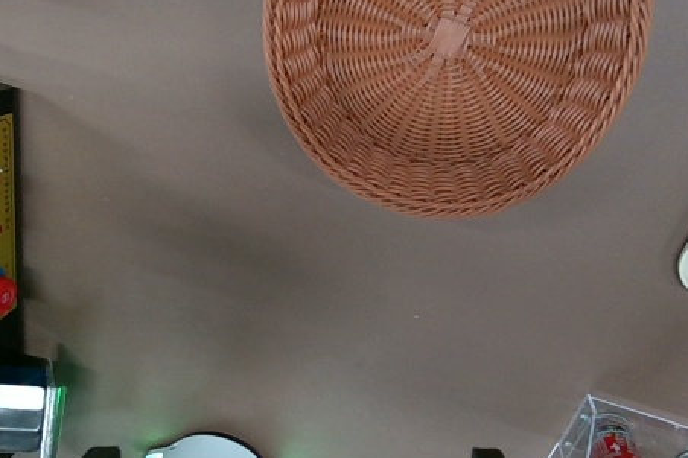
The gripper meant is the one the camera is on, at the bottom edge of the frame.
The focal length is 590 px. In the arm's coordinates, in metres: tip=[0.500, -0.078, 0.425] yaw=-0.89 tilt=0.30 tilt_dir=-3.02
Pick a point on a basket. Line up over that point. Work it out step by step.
Basket: at (458, 40)
Spot straight below the gripper: (400, 144)
Offset right in the picture ≈ 0.046 m
Offset up in the picture ≈ 0.088 m
Picture right, in the arm's axes = (cos(yaw), sin(yaw)) = (cos(-0.89), sin(-0.89)) = (0.629, -0.777)
Picture up, in the arm's axes = (-sin(yaw), cos(yaw)) = (0.777, 0.629)
Move = offset right × picture right + offset up × picture up = 0.046 × (0.629, -0.777) + 0.088 × (0.777, 0.629) = (0.097, 0.020) m
Goal = tip + move = (0.500, -0.078) + (0.097, 0.020) = (0.597, -0.058) m
Length of the move = √(0.097² + 0.020²) = 0.099 m
Lined up to begin with (within 0.02 m)? 0.099 ≥ 0.02, so no
